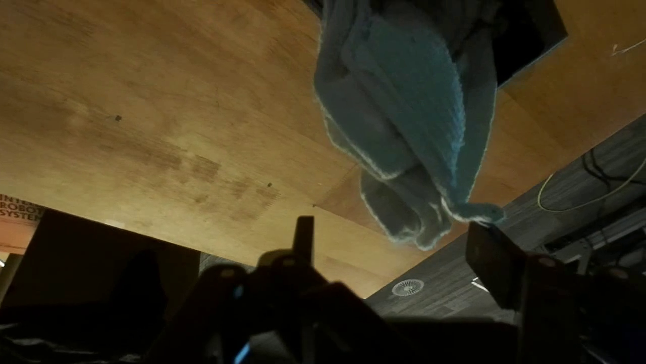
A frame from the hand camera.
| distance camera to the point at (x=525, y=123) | 397 millimetres |
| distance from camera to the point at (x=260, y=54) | 306 millimetres |
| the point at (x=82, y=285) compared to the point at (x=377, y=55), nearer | the point at (x=377, y=55) |
